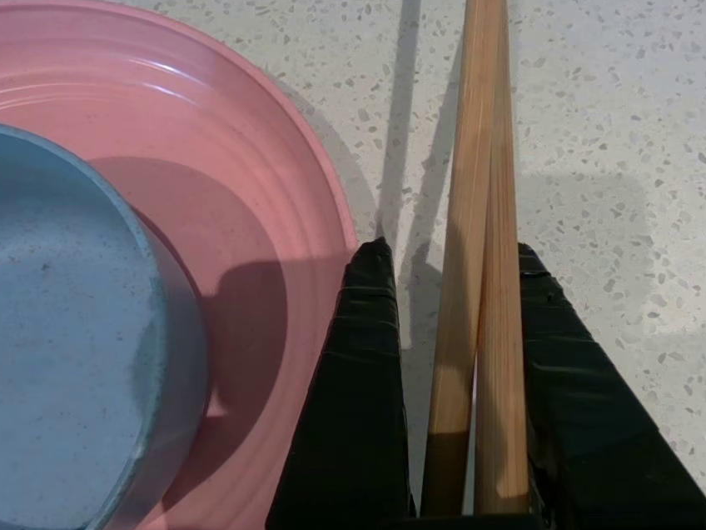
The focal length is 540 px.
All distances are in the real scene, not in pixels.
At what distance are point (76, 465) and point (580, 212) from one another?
0.572ft

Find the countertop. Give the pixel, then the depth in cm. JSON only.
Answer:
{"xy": [702, 187], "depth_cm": 17.6}

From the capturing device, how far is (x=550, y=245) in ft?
0.571

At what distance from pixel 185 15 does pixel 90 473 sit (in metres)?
0.166

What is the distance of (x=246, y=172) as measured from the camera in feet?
0.602

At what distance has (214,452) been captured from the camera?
0.161m

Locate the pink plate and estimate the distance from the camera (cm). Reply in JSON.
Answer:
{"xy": [244, 162], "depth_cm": 18.4}

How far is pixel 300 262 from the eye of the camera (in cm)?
17.3

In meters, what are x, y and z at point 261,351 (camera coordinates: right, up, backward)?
(-0.028, -0.027, -0.169)

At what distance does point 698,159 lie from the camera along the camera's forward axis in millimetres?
180

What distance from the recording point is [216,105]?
0.186 meters

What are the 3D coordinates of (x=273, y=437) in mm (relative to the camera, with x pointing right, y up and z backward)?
(-23, -50, -158)

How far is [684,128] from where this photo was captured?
0.184 meters

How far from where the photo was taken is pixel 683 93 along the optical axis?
7.41 inches

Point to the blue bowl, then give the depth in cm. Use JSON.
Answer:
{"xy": [12, 327], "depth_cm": 17.5}

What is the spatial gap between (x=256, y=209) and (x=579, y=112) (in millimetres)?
118

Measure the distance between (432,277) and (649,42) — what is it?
4.91 inches
